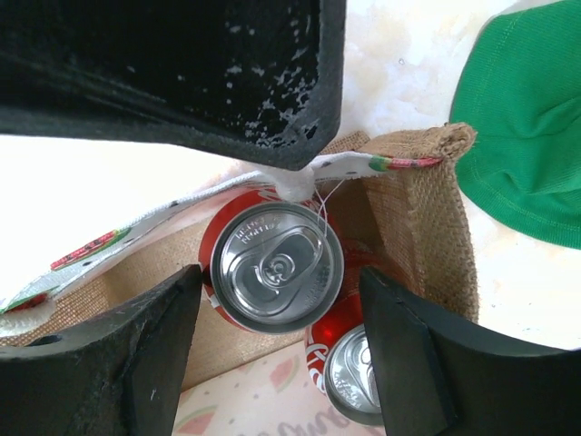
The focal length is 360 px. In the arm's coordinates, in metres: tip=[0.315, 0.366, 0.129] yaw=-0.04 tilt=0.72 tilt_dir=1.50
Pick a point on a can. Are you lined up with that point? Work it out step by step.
Can: pixel (270, 258)
Where the gripper would land, going straight down: (281, 269)
Gap right in the picture ≈ -0.004 m
Gap up in the picture ≈ 0.009 m
Picture right, in the arm's axes = (cos(yaw), sin(yaw)) = (cos(-0.04), sin(-0.04)) = (0.999, -0.040)
Picture up, in the arm's axes = (-sin(yaw), cos(yaw)) = (0.040, 0.999)
Move = gap right × picture right + gap up × picture up = -0.004 × (0.999, -0.040) + 0.009 × (0.040, 0.999) = (-0.004, 0.009) m
Target = tip + move = (0.315, 0.366) + (-0.004, 0.009) = (0.311, 0.375) m
Distance to move = √((-0.004)² + 0.009²) = 0.010 m
Lined up (within 0.02 m)? 0.010 < 0.02, so yes
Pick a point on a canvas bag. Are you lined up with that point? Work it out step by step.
Canvas bag: pixel (420, 222)
Where the gripper would land, going straight down: (281, 269)
Gap right in the picture ≈ 0.046 m
Gap up in the picture ≈ 0.025 m
Picture right, in the arm's axes = (cos(yaw), sin(yaw)) = (cos(-0.04), sin(-0.04)) = (0.999, -0.040)
Picture up, in the arm's axes = (-sin(yaw), cos(yaw)) = (0.040, 0.999)
Move = gap right × picture right + gap up × picture up = 0.046 × (0.999, -0.040) + 0.025 × (0.040, 0.999) = (0.047, 0.023) m
Target = tip + move = (0.315, 0.366) + (0.047, 0.023) = (0.362, 0.389) m
Distance to move = √(0.047² + 0.023²) = 0.052 m
Lined up (within 0.02 m)? 0.052 ≥ 0.02, so no
